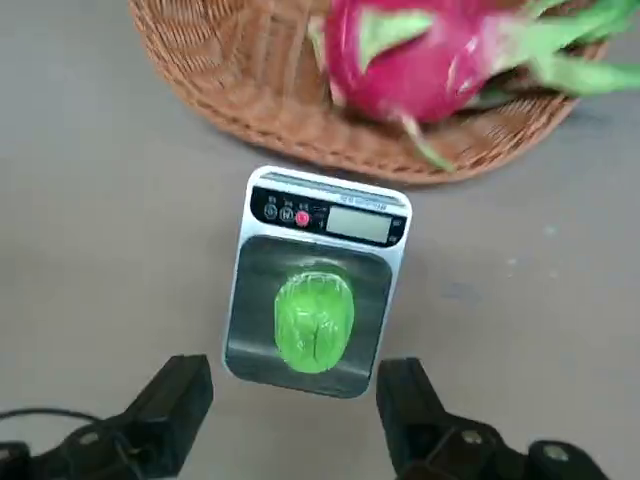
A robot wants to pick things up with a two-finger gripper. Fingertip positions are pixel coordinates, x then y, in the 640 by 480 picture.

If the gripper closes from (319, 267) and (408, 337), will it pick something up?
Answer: No

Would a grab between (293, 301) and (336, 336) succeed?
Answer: No

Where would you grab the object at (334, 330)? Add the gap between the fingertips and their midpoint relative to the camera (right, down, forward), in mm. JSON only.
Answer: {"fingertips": [[263, 308], [363, 331]], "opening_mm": 81, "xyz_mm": [-8, 60, 305]}

